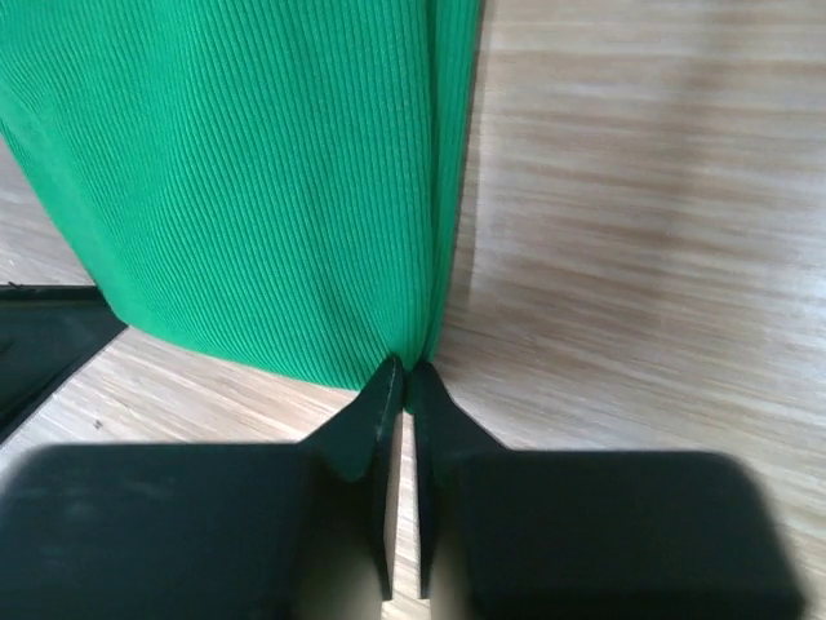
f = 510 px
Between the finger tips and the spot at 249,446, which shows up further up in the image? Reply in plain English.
In the image, the finger tips appear further up.
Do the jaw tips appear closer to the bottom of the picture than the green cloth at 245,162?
Yes.
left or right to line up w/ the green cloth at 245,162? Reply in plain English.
The side of the gripper that the green cloth at 245,162 is on is the left.
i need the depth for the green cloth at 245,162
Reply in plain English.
Measured from the camera, the green cloth at 245,162 is 137 millimeters away.
